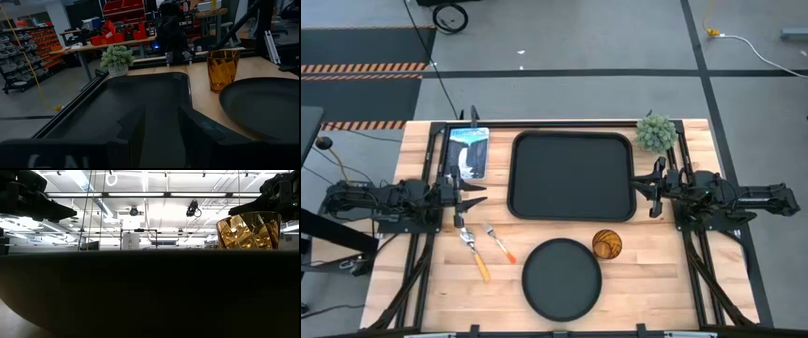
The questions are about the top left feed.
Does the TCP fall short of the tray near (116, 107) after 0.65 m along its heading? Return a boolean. False
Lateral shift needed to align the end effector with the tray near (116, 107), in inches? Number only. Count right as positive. -4.5
